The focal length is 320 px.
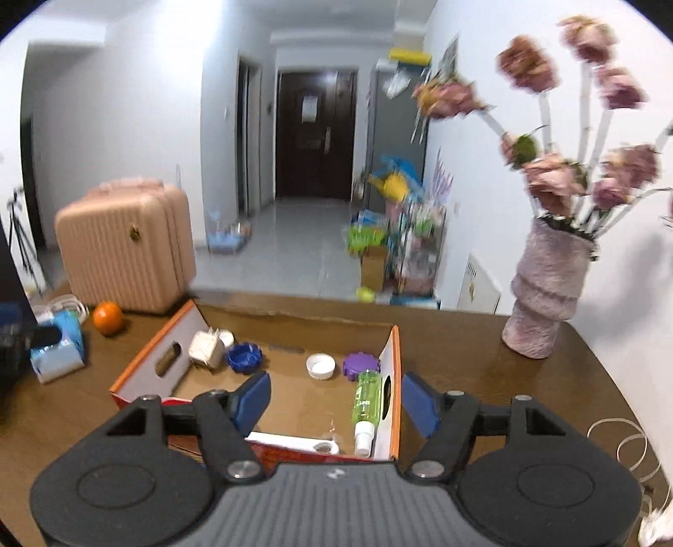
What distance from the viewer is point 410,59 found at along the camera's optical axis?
2.272 metres

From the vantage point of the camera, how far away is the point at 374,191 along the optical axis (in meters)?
2.944

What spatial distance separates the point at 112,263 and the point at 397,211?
227.4 centimetres

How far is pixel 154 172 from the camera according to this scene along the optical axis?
95.86 inches

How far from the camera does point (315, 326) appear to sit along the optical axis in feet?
1.541

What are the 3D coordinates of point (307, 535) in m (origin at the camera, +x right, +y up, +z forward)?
(-0.005, -0.039, 0.042)

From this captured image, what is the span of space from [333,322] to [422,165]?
8.965 feet

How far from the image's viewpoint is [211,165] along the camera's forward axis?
2639 mm

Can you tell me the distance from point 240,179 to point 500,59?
3.675 meters

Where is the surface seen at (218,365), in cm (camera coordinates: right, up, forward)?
(-18.1, -9.5, 44.6)

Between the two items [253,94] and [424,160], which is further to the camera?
[253,94]

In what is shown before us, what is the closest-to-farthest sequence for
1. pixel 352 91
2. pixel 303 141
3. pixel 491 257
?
pixel 491 257
pixel 352 91
pixel 303 141

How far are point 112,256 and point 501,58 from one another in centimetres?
69.9

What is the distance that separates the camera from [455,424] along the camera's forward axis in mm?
79

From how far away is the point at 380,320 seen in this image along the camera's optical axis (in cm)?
59.0

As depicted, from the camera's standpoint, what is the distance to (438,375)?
46.2 cm

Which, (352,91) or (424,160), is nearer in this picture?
(424,160)

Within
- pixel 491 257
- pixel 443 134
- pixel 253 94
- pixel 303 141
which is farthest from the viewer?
pixel 303 141

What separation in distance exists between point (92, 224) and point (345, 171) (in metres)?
4.431

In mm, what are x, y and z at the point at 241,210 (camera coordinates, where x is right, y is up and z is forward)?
(-1181, 1130, 3633)

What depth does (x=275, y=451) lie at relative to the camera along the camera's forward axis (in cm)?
27.1

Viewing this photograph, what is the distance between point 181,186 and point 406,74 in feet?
7.666

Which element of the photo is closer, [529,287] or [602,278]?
[529,287]
